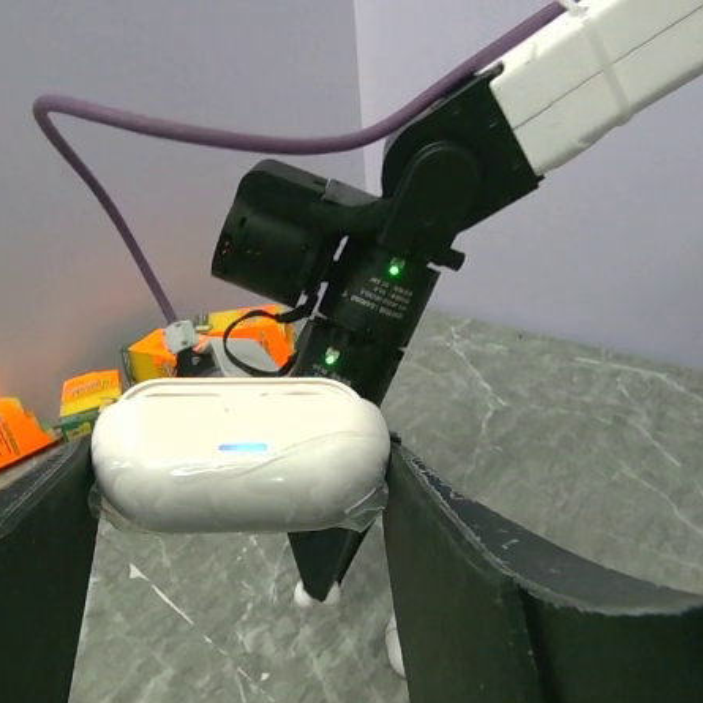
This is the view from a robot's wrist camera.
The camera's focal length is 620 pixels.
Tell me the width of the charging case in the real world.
3.4 centimetres

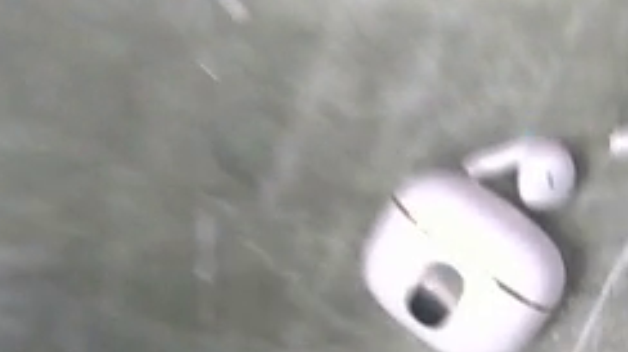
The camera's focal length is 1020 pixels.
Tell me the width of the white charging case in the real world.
5.5 centimetres

